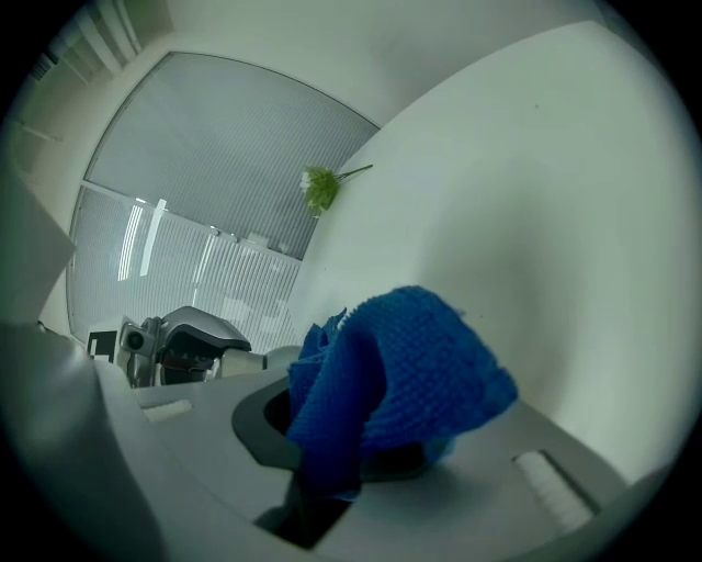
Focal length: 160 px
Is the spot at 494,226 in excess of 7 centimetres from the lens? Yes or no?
Yes

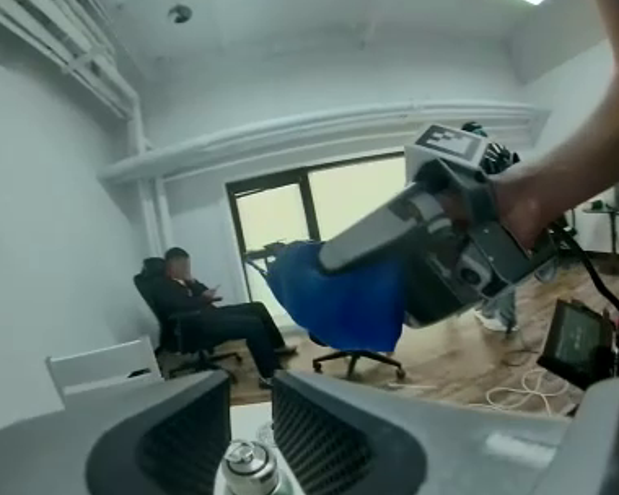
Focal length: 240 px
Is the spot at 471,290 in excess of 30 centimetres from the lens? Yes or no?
No

